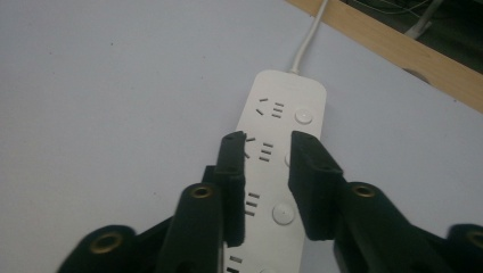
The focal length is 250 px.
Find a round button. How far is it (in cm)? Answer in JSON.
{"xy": [284, 214], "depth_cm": 16.0}
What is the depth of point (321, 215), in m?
0.078
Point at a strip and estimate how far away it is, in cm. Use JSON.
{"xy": [285, 107], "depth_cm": 20.6}
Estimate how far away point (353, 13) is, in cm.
33.9
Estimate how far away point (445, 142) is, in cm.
23.4
